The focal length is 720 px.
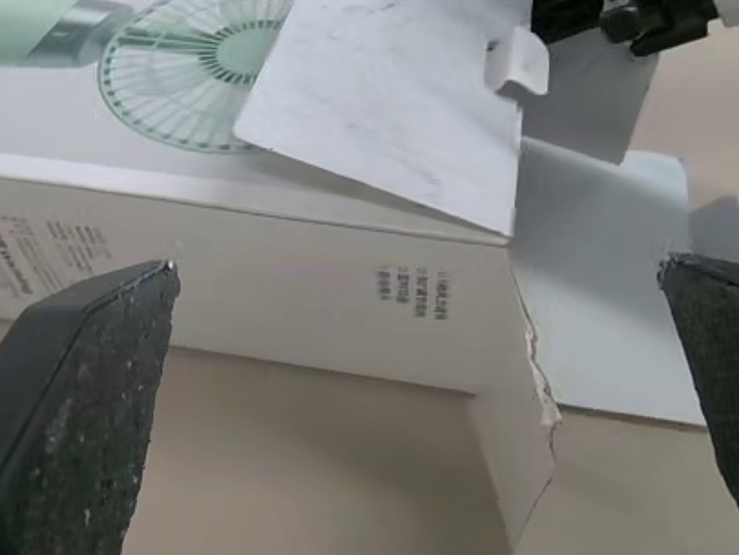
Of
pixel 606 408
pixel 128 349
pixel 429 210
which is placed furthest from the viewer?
pixel 606 408

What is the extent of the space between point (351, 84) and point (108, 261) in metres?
0.097

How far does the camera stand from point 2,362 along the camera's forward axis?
2.68 inches

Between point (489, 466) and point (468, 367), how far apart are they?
0.107ft

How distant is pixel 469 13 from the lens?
9.95 inches

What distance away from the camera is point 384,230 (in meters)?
0.199

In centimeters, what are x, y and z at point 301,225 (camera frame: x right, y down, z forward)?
(-1.9, -1.5, 20.3)

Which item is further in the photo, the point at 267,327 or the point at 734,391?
the point at 267,327

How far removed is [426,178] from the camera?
0.661ft

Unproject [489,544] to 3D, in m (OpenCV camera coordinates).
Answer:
(0.036, 0.080, 0.217)

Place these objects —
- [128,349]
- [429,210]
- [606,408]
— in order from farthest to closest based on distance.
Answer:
[606,408]
[429,210]
[128,349]

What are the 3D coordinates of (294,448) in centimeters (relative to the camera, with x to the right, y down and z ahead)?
(-2.5, 5.6, 23.9)

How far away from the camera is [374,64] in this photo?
0.222 meters

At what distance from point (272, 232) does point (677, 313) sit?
5.19 inches

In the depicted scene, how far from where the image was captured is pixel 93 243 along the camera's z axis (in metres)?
0.227

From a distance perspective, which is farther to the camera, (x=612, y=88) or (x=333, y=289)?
(x=612, y=88)

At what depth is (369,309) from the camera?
0.747 feet

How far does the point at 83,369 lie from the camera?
71 millimetres

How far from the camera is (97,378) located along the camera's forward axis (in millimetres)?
74

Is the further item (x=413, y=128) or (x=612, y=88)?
(x=612, y=88)

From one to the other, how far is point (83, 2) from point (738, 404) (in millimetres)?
276
